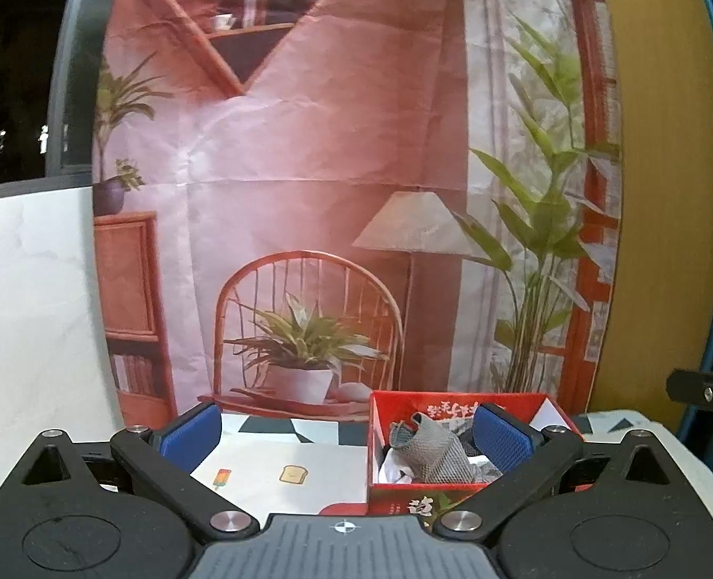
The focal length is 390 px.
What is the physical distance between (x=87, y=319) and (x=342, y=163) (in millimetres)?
881

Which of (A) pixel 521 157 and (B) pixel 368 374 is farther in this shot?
(B) pixel 368 374

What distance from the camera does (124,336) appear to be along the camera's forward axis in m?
0.873

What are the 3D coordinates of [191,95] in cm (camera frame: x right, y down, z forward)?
(-36.4, -44.3, 74.4)

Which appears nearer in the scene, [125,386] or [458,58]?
[458,58]

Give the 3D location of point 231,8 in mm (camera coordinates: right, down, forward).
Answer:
(-276, -647, 688)

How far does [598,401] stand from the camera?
2.865 ft

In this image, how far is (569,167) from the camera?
0.749 m

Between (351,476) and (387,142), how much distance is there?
24.72 inches

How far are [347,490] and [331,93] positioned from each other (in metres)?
0.741

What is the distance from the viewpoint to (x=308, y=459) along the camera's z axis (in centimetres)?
61.9

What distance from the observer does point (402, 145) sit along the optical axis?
0.756 m

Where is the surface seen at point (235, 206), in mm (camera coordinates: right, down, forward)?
(-256, -180, 796)

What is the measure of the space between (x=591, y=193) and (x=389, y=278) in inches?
20.14

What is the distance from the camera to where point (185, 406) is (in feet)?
2.971

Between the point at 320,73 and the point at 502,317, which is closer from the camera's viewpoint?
the point at 320,73

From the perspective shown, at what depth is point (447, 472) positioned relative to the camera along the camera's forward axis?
44.3 cm

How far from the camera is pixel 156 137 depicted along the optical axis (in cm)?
76.6

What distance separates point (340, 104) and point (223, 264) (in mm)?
425

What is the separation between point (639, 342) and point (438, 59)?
32.13 inches

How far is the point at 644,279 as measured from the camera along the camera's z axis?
76.1cm
